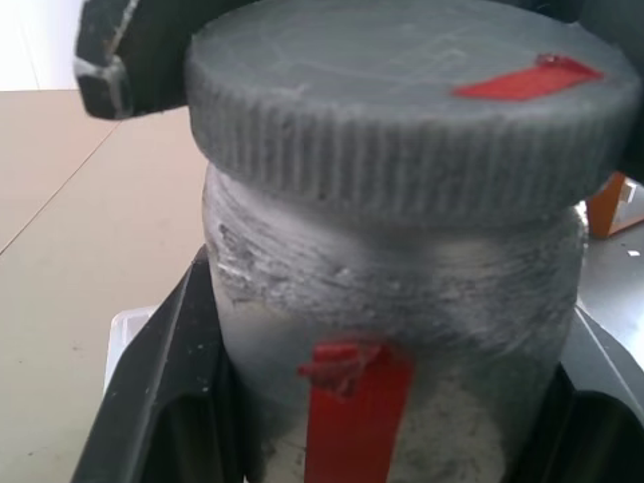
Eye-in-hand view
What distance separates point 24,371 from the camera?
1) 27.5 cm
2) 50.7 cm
1)
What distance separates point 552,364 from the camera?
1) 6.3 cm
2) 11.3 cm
1)
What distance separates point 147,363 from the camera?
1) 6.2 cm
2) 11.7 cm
1)
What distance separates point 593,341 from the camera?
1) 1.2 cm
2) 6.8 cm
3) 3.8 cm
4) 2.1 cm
2)
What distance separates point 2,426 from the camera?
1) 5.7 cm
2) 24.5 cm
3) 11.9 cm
2)
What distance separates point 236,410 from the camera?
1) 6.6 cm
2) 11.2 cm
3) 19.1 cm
1)
